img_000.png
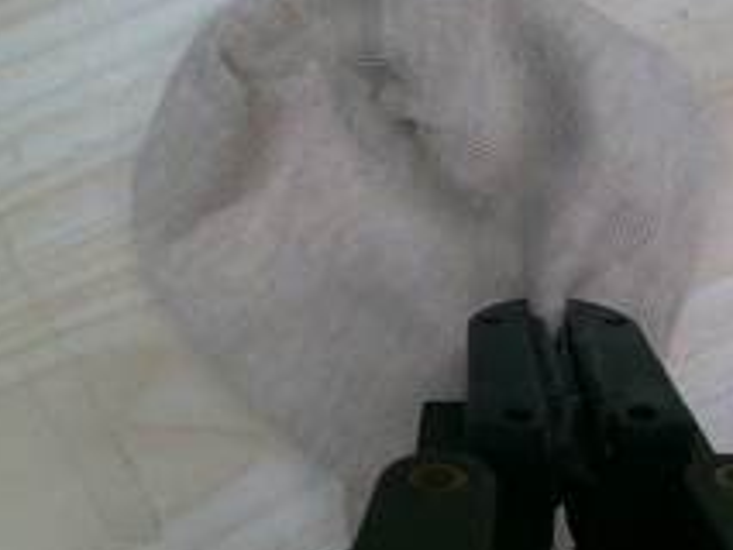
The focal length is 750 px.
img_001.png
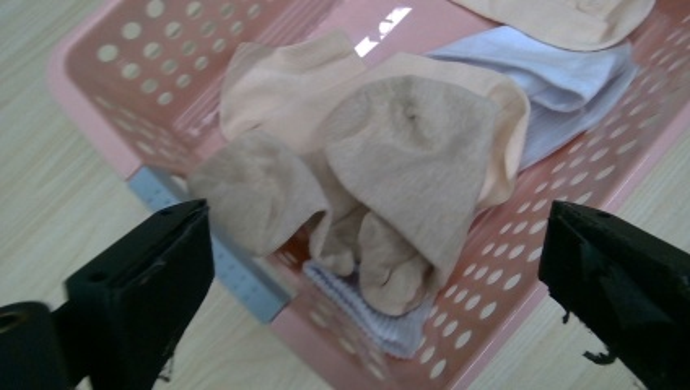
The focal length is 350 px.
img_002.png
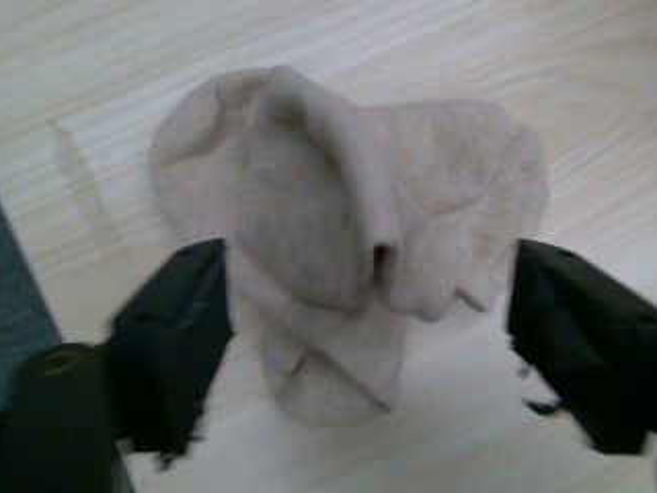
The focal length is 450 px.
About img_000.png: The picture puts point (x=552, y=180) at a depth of 4.1 inches.
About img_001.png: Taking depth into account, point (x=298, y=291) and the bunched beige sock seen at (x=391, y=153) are 3.2 inches apart.
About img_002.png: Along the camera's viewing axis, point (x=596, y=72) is 6.9 inches out.
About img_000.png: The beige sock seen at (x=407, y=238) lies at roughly 4.3 inches from the camera.
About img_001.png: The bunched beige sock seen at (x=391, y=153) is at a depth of 7.0 inches.
